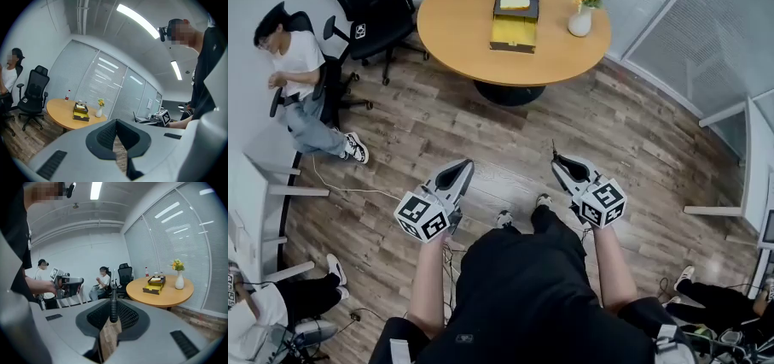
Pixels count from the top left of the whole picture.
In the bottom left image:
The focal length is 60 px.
> Which has the lower depth value, the screwdriver seen at (113, 308) or the container seen at (155, 284)?
The screwdriver sits closer.
> How far is the surface at (124, 225) from where the picture was taken? Use m.
About 1.82 meters from the camera.
> What's the depth to the surface at (120, 286)? Use m.
Roughly 1.79 meters from the viewpoint.
> What's the distance to the surface at (152, 264) from the camera position? Use m.
1.29 meters.
> How far is the surface at (149, 258) from where the picture was taken? Use m.
1.32 meters from the camera.
> which is nearer, the surface at (124, 288) or the surface at (127, 258)
The surface at (124, 288) sits closer.
> I'd like the distance from the camera to the surface at (103, 292). Use m.
1.47 meters, roughly.
> Straight-line distance, the screwdriver seen at (113, 308) to the container seen at (155, 284)? Use m.
approx 0.77 meters
